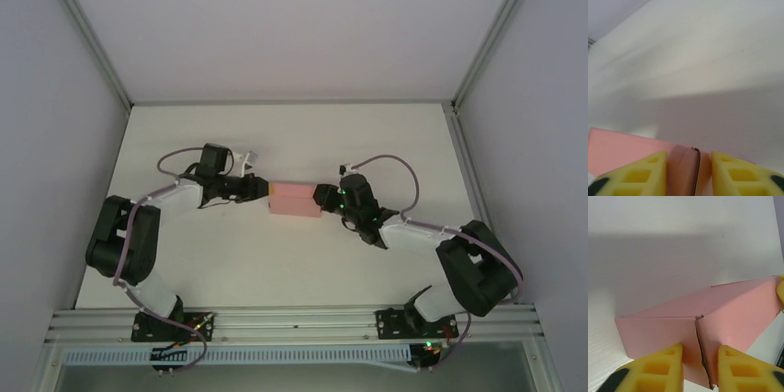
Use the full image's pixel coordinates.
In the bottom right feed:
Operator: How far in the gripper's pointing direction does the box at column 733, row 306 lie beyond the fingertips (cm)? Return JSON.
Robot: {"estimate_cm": 2.3}
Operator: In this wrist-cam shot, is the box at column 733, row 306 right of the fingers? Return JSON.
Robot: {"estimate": true}
